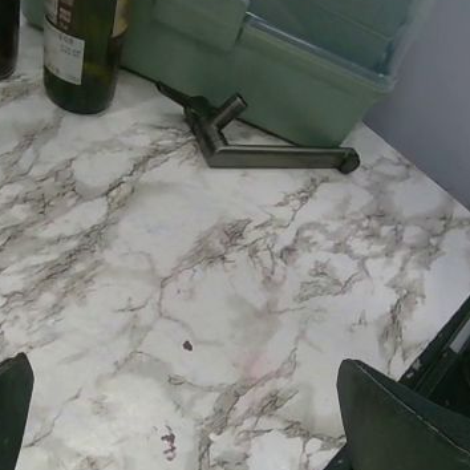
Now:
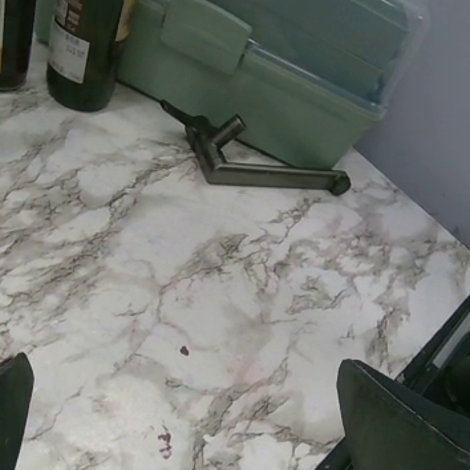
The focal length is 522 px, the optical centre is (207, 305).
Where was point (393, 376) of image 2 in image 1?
[408, 364]
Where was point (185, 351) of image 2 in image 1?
[188, 346]
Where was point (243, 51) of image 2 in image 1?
[241, 25]
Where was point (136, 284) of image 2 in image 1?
[135, 278]
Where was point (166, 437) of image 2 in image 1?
[170, 438]
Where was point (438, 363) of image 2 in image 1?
[456, 347]
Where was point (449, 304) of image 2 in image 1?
[467, 284]
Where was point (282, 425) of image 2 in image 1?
[291, 420]
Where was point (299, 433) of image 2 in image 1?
[309, 428]
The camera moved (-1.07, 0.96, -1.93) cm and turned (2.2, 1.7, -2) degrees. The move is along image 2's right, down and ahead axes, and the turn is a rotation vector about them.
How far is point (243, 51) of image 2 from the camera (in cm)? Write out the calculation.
Match in image 1: (241, 25)
Lens distortion: small
Corrected for the turn = (241, 25) rotated by (-2.2, -1.7, 2) degrees = (234, 52)
Shift in x = 234 - 243 = -9 px, too small to triangulate
Estimated depth ≈ 54.1 cm
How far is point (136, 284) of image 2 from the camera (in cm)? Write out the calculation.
Match in image 1: (135, 278)
Lens distortion: small
Corrected for the turn = (135, 278) rotated by (-2.2, -1.7, 2) degrees = (120, 295)
Shift in x = 120 - 136 = -16 px
Pixels from centre = 120 - 207 = -87 px
Depth = (focal length × move right - pixels from centre × move ahead) / shift = (522 × (-1.07) - (-87) × (-1.93)) / (-16) = (-558.54 - 167.91) / (-16) = -726.45 / (-16) = 45.4 cm
